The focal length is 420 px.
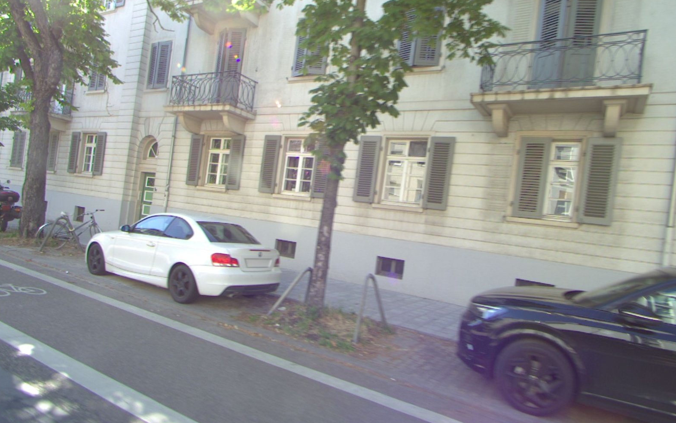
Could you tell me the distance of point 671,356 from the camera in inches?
141

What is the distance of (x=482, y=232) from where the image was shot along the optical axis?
9.48 metres

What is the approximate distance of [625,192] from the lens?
8.19 m

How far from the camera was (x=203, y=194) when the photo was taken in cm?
1419

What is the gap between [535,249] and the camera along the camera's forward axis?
8904 millimetres

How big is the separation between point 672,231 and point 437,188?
4.50 m

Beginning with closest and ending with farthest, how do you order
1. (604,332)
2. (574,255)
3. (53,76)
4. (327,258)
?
(604,332), (327,258), (574,255), (53,76)

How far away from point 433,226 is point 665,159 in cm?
460

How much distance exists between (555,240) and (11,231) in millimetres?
15175

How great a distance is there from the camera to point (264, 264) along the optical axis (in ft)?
23.3

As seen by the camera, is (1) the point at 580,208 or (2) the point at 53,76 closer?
(1) the point at 580,208

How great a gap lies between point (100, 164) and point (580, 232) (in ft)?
54.8

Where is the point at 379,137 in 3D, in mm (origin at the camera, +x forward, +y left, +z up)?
(10941, -1074, 1809)

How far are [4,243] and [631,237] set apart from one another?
46.1 feet

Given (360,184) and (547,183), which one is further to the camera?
(360,184)

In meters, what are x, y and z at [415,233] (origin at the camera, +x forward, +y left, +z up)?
(10.28, -1.89, -0.51)

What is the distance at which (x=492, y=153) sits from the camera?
31.3ft

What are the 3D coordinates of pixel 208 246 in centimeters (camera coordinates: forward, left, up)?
(670, 206, -53)

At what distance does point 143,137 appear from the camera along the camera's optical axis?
16179 millimetres

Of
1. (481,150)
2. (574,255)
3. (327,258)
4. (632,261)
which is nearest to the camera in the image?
(327,258)

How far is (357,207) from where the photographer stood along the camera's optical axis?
11144 mm

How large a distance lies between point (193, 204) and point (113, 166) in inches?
179
